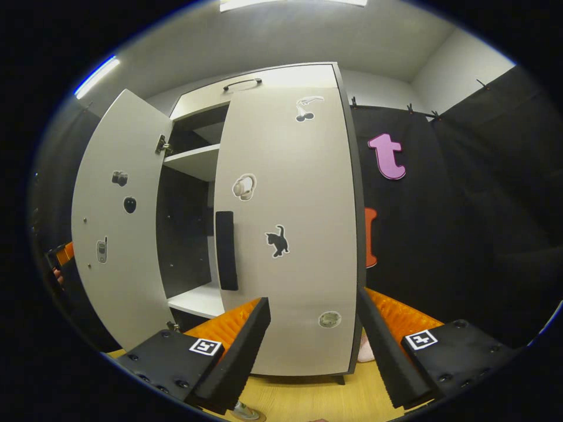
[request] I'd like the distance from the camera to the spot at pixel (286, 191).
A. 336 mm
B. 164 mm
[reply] A. 336 mm
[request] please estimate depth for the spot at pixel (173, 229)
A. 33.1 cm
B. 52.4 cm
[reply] B. 52.4 cm
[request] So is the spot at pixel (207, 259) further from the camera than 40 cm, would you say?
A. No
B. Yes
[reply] B. Yes
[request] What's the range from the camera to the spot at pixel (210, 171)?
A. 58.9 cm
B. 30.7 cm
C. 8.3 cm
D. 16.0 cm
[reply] A. 58.9 cm
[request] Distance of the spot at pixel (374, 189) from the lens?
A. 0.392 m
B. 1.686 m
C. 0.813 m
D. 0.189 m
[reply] C. 0.813 m
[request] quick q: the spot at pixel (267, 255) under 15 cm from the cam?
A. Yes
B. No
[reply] B. No
